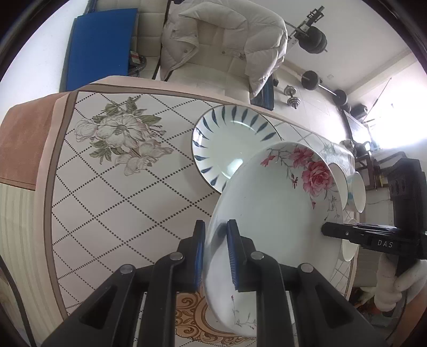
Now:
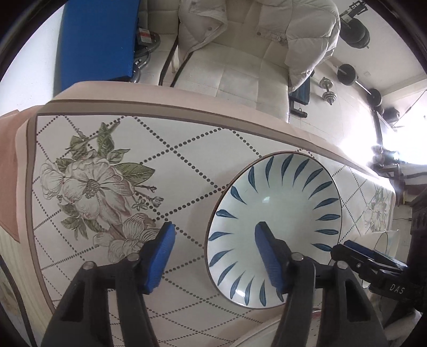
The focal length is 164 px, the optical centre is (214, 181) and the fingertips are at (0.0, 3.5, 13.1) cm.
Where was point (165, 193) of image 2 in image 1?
[167, 129]
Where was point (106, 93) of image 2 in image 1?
[130, 83]
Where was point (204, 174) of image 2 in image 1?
[188, 119]
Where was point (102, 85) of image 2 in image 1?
[126, 78]
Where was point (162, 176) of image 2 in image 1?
[165, 121]
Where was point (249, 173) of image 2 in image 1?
[212, 114]
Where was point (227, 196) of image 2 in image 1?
[201, 123]
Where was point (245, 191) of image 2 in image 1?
[211, 125]
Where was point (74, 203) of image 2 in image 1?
[104, 139]
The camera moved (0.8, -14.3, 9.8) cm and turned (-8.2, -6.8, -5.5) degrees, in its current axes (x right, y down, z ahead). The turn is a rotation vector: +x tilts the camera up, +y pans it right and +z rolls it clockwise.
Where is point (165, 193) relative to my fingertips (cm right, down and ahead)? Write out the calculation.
Same point in image 1: (167, 129)
Lens distortion: too large to triangulate
Depth by eye ≈ 15.2 cm
Right of the camera ≈ -4.7 cm
Down from the camera ≈ 1.2 cm
Offset = (right, down, depth) − fingertips = (-4.7, 1.2, 15.2) − (0.0, 3.5, 13.1) = (-4.7, -2.3, 2.1) cm
Between the fingers? no
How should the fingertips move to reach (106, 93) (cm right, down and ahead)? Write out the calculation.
Same point in image 1: (130, 83)
Lens distortion: significant, but it mostly cancels in the depth
With the camera's turn undone = (130, 83) rotated by (8.2, 6.8, 5.5) degrees = (157, 47)
Parallax in x = 157 − 106 = 51 px
Pixels from centre = 157 − 214 = -57 px
Depth = (focal length × move right − pixels from centre × move ahead) / parallax = (164 × 0.8 − (-57) × 9.8) / 51 = (131.2 − (-558.6)) / 51 = 689.8 / 51 = 13.5 cm
Right of the camera ≈ -12.1 cm
Down from the camera ≈ -9.9 cm
Offset = (right, down, depth) − fingertips = (-12.1, -9.9, 13.5) − (0.0, 3.5, 13.1) = (-12.1, -13.4, 0.4) cm
Between the fingers? no
